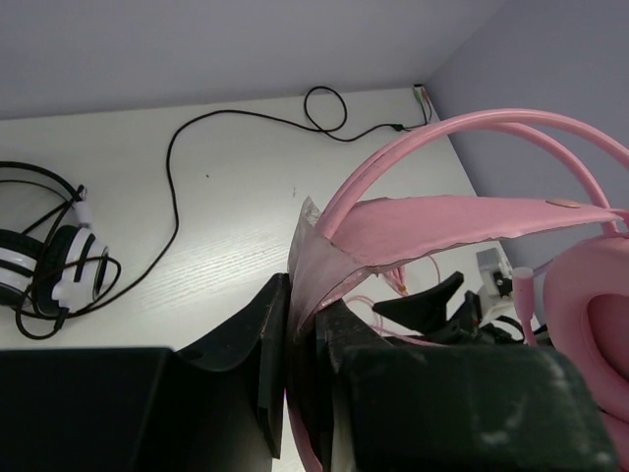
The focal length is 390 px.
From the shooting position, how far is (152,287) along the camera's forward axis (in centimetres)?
52.1

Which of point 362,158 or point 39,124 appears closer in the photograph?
point 39,124

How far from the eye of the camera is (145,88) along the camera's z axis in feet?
1.859

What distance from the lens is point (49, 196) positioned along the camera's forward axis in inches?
19.60

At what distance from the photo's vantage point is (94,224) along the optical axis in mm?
513

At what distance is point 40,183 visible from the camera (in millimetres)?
498

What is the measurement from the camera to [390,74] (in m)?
0.831

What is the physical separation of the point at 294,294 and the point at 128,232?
0.486 metres

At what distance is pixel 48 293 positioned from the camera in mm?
396

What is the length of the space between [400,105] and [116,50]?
0.589 metres

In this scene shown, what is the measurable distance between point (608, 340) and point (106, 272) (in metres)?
0.524

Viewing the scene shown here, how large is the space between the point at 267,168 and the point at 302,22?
0.757ft

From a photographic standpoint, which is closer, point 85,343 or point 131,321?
point 85,343

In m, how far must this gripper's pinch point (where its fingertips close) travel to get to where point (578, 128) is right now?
0.128

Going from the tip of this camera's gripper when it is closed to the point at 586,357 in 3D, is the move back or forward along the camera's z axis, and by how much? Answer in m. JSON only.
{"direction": "forward", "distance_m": 0.035}

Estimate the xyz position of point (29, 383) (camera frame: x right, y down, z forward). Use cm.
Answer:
(-2.4, 1.2, 3.2)

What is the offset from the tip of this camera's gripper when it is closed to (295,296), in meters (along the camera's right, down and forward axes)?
(-0.001, 0.000, -0.035)

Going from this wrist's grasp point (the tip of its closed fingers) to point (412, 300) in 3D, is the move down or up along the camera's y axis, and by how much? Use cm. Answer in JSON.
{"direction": "down", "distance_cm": 6.0}

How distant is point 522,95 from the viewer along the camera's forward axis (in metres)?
0.763

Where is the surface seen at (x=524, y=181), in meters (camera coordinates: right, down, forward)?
(0.438, -0.127, 0.807)

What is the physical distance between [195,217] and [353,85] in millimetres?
454

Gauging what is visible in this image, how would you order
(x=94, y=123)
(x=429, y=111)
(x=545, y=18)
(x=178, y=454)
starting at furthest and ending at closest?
(x=429, y=111) > (x=545, y=18) > (x=94, y=123) > (x=178, y=454)

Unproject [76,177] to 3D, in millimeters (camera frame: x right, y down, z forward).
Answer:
(-330, -88, 521)

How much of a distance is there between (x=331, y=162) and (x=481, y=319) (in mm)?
410

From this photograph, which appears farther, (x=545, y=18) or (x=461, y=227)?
(x=545, y=18)

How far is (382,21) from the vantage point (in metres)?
0.646

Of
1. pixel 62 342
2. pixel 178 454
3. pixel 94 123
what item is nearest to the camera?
pixel 178 454
